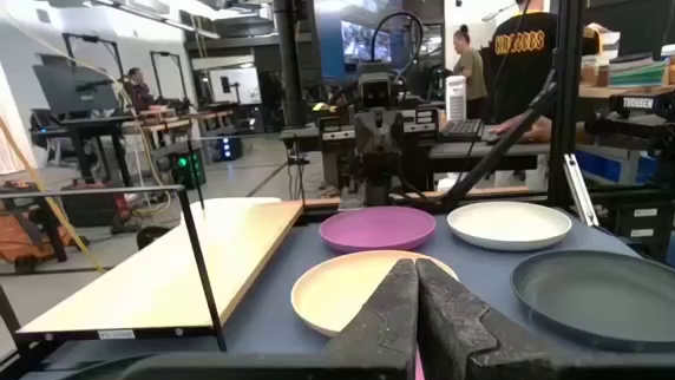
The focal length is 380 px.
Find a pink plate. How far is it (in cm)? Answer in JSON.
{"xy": [379, 228], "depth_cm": 69.6}
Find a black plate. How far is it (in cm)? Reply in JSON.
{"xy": [611, 300], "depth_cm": 43.2}
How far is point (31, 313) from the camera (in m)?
2.28
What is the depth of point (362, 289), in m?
0.49
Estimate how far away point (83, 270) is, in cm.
285.8
